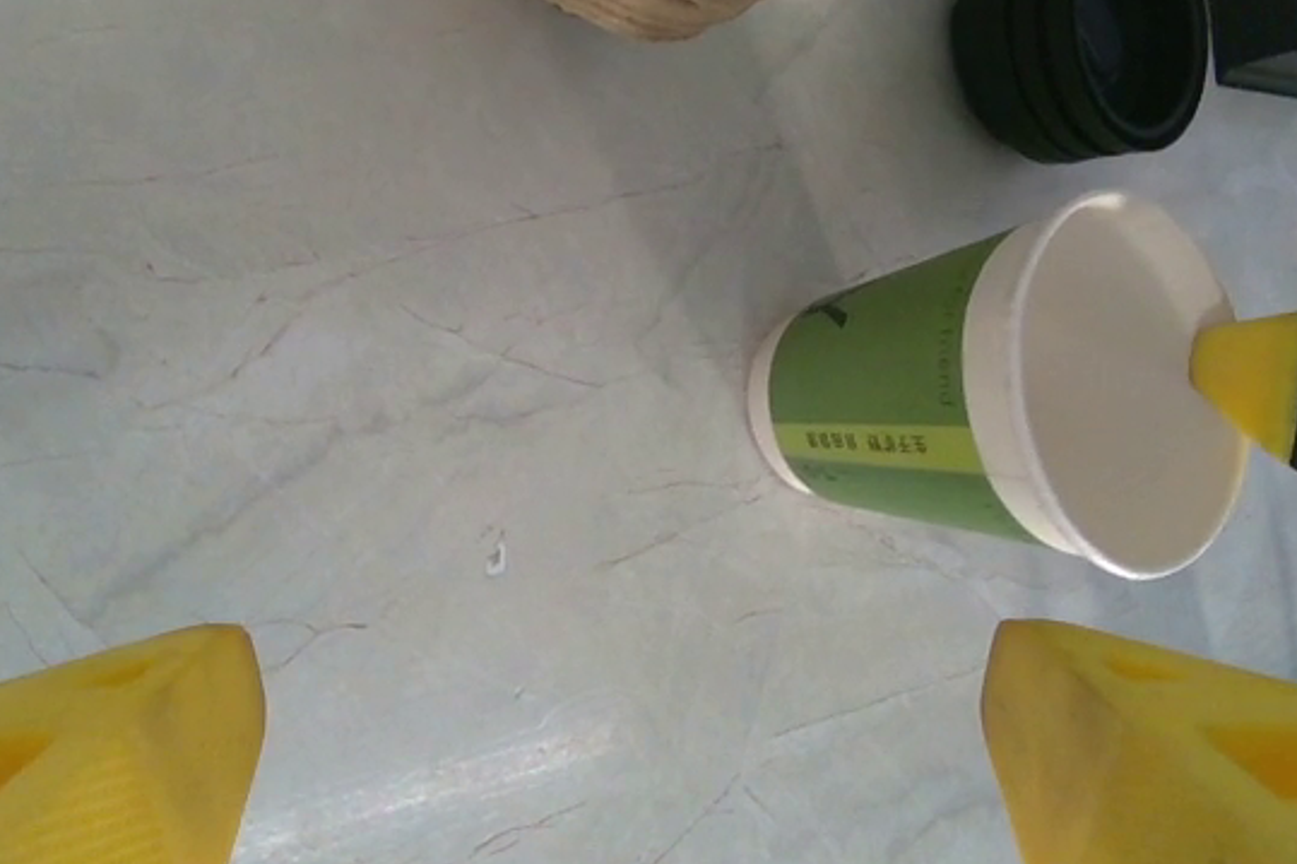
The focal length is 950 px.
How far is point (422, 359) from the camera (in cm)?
24.1
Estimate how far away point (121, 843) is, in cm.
6.9
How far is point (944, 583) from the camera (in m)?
0.336
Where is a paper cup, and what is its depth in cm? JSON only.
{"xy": [997, 386], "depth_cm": 19.9}
